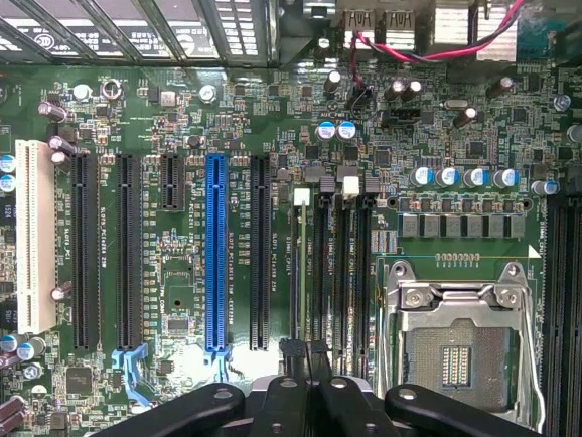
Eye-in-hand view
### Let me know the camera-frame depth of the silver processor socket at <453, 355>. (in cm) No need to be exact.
19 cm

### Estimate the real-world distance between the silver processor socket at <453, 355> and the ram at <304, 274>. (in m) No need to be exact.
0.08 m

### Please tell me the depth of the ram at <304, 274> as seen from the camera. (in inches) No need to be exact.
7 in

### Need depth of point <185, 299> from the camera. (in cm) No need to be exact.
19 cm

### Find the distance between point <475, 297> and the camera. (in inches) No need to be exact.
7 in

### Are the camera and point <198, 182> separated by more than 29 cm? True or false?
False

